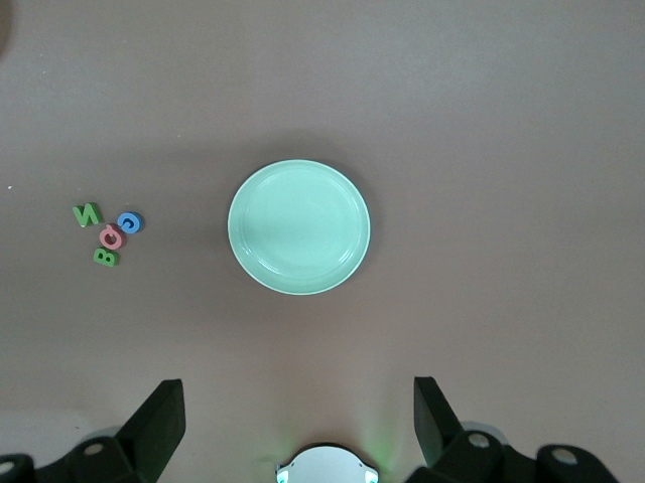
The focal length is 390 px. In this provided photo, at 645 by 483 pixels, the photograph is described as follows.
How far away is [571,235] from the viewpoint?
561 millimetres

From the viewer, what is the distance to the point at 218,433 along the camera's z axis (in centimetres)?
70.3

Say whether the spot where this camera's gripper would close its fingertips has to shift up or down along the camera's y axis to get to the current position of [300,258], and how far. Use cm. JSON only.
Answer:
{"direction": "up", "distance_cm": 3.8}

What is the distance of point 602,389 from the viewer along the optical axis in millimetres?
650

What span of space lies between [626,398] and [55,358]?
971 millimetres

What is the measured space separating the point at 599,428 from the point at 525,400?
148mm

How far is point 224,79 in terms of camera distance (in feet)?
1.651

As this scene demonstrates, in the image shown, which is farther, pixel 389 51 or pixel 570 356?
pixel 570 356

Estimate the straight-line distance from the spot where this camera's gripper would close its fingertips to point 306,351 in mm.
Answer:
490

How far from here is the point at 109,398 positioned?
26.92 inches

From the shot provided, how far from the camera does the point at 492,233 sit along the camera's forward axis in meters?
0.564

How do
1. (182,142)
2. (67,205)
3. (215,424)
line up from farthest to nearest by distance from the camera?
(215,424)
(67,205)
(182,142)

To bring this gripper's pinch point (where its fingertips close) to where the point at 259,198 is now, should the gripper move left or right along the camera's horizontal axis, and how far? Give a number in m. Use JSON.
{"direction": "left", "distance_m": 0.081}

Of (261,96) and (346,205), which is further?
(346,205)

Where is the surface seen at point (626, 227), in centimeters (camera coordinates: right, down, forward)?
(43.3, -2.2, 55.4)

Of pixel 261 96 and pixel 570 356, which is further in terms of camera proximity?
pixel 570 356

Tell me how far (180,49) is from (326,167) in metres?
0.237

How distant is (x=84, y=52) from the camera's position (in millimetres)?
496

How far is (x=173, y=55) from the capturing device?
0.495m

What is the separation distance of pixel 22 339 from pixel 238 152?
496mm

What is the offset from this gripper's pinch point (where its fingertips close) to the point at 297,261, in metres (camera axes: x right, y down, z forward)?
(-0.029, -0.033, 0.417)

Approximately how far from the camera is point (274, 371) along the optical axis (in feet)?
2.148

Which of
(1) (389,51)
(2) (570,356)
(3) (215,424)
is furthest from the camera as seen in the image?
(3) (215,424)

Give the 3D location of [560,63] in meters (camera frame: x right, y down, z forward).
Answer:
(0.297, -0.226, 0.485)

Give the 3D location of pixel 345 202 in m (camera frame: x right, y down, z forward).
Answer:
(0.029, -0.057, 0.549)

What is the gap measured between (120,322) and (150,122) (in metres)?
0.327

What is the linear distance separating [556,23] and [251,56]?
1.240ft
